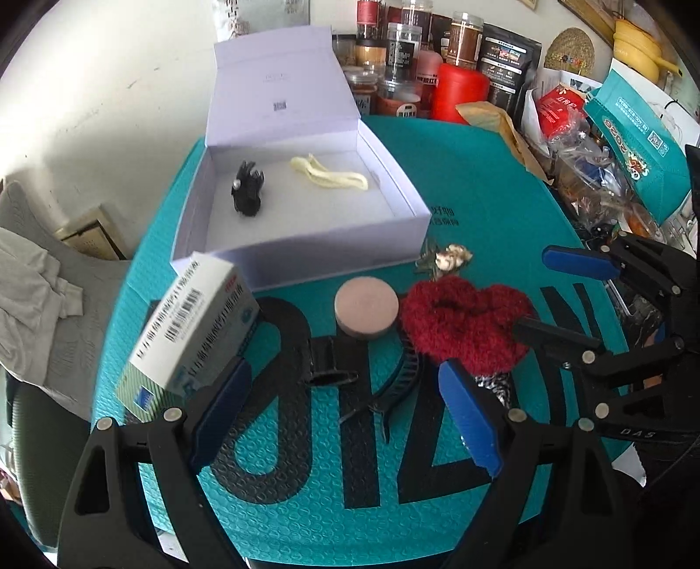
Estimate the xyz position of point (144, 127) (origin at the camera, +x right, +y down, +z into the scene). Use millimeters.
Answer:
(-482, -368, 424)

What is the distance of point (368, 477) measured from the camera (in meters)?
0.15

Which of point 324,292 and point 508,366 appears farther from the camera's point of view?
point 324,292

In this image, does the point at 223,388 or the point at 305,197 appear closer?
the point at 223,388

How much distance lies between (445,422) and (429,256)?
14.4cm

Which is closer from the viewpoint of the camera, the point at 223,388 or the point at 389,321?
the point at 223,388

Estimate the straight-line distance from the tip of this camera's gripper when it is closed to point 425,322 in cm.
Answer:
7.3

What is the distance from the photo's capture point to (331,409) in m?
0.18

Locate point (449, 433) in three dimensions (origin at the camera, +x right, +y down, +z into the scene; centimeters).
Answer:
(7.8, 11.5, 17.0)

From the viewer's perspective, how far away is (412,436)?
0.559ft

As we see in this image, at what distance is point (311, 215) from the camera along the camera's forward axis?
298mm

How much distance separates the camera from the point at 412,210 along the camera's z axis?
0.25 metres

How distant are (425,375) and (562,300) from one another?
19.8 centimetres

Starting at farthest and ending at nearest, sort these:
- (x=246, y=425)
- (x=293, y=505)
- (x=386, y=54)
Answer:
(x=386, y=54) > (x=246, y=425) > (x=293, y=505)

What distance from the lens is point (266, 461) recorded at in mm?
158

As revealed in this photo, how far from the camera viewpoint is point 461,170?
1.199 feet

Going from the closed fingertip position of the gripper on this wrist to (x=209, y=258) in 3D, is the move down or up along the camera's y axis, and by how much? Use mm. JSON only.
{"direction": "up", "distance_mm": 51}

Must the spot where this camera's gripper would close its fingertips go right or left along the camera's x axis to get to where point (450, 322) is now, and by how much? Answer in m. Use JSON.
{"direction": "right", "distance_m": 0.071}

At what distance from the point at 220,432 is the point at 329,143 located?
0.39m

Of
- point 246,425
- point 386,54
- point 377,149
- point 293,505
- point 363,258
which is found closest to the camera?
point 293,505

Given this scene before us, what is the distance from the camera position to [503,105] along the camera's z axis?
0.40 metres

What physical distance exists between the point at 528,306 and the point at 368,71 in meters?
0.47

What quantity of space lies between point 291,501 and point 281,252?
19.2 centimetres

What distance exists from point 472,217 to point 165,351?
13.51 inches

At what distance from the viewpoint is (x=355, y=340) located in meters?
0.22

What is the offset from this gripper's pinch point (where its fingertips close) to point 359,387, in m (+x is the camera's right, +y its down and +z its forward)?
(0.010, 0.045, 0.064)

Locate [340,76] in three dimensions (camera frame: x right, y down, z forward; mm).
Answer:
(-10, -344, 355)
